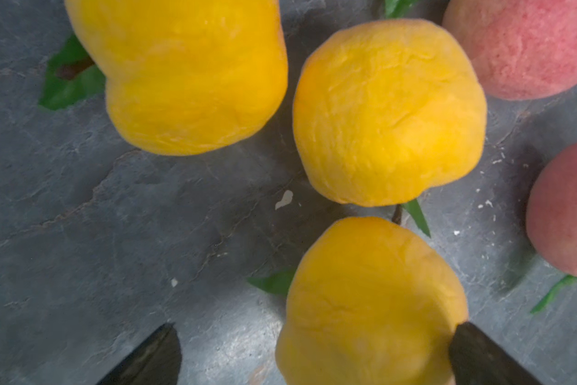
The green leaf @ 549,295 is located 17.4 centimetres from the end effector's fingertips.
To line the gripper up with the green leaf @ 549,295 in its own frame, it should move 14.5 centimetres right and 6.5 centimetres down.
